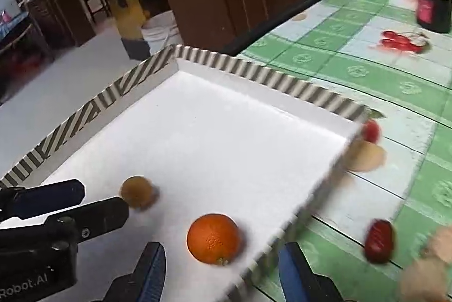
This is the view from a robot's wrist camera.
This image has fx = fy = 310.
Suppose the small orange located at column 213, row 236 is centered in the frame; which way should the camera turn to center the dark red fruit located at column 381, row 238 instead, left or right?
Right.
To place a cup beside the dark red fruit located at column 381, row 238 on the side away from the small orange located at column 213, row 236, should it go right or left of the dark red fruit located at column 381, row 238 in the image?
Right.
